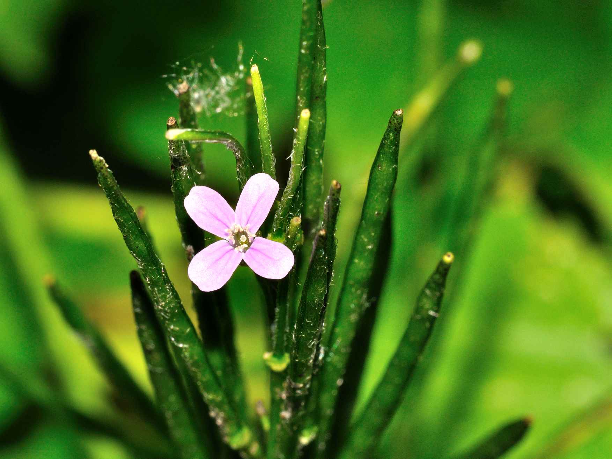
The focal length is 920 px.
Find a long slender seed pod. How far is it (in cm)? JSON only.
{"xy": [205, 300], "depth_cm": 7.1}
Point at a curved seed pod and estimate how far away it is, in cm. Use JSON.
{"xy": [172, 310], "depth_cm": 6.8}
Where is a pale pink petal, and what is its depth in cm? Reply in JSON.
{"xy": [256, 200], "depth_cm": 6.5}
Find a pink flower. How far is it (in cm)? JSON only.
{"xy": [236, 234], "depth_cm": 6.6}
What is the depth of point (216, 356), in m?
0.07
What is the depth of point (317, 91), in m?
0.07
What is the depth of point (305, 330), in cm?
6.7
